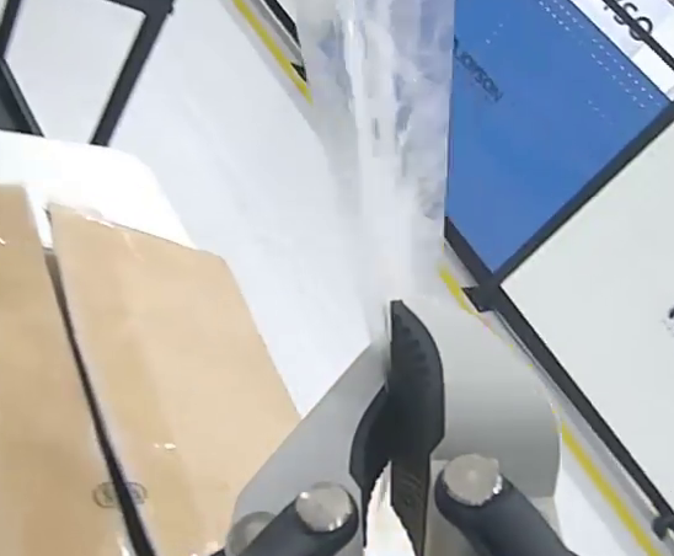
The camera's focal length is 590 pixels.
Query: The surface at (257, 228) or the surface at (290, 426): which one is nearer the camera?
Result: The surface at (290, 426)
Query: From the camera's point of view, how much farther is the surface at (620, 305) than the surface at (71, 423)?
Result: About 1.93 metres
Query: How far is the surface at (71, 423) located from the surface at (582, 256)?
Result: About 2.28 metres
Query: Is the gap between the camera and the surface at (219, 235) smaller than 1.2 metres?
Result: No
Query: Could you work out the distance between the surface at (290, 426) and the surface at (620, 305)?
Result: About 2.14 metres
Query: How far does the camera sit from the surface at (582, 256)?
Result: About 2.25 metres
